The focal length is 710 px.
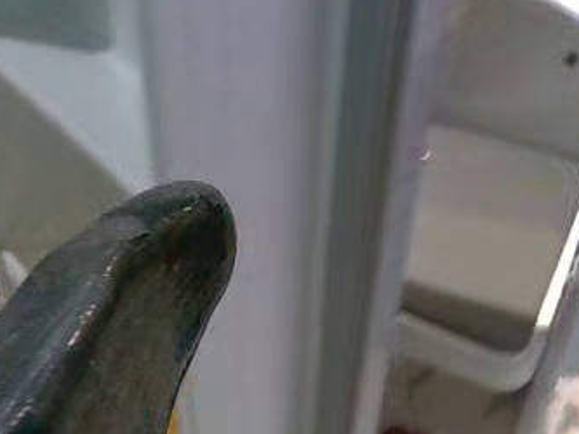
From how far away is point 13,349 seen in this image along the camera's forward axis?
0.066 metres

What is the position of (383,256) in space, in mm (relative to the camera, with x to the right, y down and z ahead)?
(48, 19, 351)

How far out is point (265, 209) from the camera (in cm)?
32.1

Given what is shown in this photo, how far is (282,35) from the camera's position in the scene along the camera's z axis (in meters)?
0.272

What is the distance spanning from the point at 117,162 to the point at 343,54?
167 mm

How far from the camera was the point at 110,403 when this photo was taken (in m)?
0.071

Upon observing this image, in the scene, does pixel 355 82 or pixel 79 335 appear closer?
pixel 79 335

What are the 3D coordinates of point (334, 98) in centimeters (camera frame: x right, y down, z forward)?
(2.0, -5.2, 30.1)

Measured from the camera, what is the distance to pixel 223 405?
393 mm

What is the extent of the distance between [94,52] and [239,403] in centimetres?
25.0

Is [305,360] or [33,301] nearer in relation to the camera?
[33,301]

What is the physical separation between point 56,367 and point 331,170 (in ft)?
0.877

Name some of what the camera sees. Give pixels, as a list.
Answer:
- chair [534,242]

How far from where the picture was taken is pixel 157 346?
83 mm

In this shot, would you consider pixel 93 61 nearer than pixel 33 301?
No

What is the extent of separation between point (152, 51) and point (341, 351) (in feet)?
0.710

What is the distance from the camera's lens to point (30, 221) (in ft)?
2.101

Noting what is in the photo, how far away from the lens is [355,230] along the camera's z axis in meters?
0.347
